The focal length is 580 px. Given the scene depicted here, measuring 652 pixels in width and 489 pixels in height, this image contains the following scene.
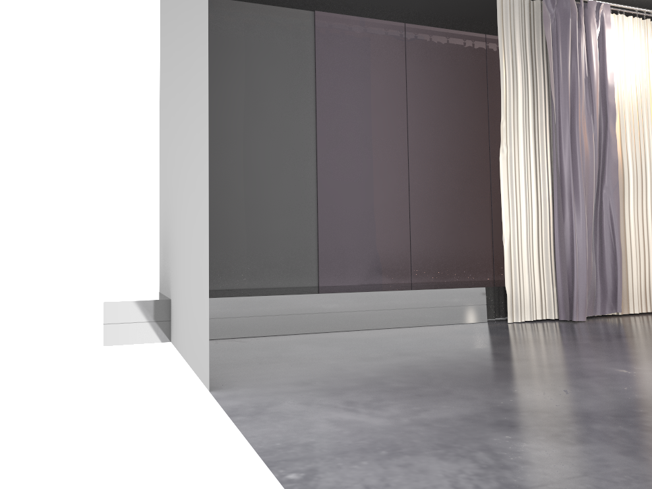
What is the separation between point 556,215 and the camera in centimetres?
503

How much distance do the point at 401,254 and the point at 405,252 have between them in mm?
43

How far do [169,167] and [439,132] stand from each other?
119 inches

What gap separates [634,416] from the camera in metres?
2.11

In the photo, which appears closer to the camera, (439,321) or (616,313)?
(439,321)

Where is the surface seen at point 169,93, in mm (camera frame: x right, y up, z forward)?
(-1159, 1121, 4276)

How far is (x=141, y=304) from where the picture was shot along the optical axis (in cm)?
406

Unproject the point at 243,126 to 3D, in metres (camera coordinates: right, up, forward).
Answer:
(-0.77, 1.10, 5.39)

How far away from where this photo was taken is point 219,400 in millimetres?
2436

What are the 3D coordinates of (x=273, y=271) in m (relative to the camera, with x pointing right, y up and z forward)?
(-0.49, -0.25, 5.46)

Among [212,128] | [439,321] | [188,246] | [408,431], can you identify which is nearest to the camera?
[408,431]

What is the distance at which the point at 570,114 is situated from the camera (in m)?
5.09

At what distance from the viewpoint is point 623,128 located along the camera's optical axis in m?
5.47

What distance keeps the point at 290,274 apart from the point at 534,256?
219 cm

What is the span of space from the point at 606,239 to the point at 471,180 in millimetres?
1527

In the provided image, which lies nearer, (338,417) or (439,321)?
(338,417)

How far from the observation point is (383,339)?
13.5 ft

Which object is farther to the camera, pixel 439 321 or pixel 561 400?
pixel 439 321

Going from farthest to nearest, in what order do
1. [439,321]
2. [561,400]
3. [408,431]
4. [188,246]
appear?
1. [439,321]
2. [188,246]
3. [561,400]
4. [408,431]

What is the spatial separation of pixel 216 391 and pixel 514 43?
4.04m

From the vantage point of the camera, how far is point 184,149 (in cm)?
342

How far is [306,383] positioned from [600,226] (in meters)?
3.70

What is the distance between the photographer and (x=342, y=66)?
18.8 ft
